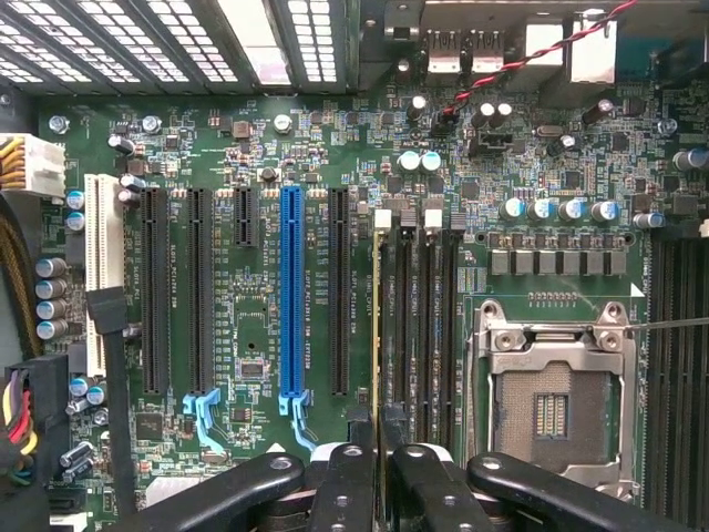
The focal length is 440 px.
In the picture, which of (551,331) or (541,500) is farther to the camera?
(551,331)

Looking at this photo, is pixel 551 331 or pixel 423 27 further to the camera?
pixel 551 331

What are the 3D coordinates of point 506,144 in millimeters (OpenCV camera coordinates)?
(64, -53, 181)

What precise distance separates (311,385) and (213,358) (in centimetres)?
4.6

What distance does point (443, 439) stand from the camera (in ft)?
0.639

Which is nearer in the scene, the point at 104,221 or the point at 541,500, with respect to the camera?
the point at 541,500

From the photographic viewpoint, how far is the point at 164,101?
0.635 feet

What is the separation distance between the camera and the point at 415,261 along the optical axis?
194mm

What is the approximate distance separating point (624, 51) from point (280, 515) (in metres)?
0.214

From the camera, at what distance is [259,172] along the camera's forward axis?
0.194 metres

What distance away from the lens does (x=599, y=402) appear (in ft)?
0.637

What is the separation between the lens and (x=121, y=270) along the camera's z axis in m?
0.193

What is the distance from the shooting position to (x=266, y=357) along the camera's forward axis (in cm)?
19.7

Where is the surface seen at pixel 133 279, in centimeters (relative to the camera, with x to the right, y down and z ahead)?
(-10.0, 0.4, 19.7)

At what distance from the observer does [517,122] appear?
0.634 feet

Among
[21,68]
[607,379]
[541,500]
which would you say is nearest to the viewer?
[541,500]

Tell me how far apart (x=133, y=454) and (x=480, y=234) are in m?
0.187

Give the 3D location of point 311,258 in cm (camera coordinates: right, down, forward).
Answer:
(-1.9, -0.6, 19.6)

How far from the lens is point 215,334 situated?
0.646 ft

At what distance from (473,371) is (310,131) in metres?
0.127

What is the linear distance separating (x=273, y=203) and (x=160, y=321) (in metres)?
0.072

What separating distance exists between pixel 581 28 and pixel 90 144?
209 millimetres

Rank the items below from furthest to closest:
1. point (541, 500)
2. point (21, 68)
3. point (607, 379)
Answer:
point (607, 379) → point (21, 68) → point (541, 500)
